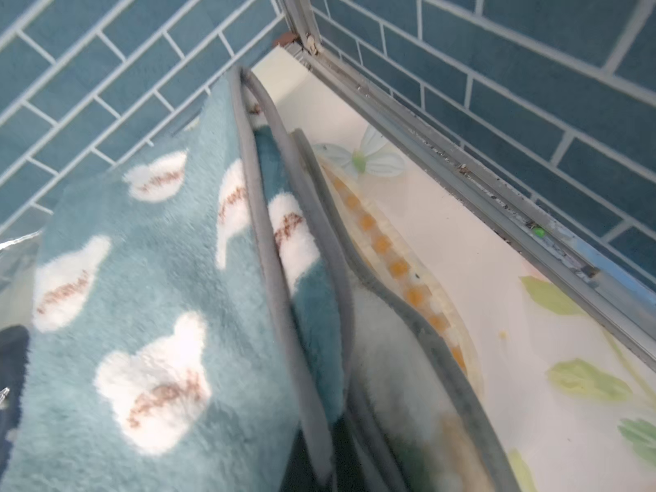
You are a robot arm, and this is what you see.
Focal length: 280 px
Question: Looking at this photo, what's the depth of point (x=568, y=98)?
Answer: 19.3 cm

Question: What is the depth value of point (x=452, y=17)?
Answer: 23.4 cm

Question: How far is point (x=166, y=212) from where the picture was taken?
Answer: 17.2 cm

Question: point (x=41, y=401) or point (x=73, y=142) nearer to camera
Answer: Point (x=41, y=401)

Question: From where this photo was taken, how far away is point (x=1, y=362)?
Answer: 26.3 cm

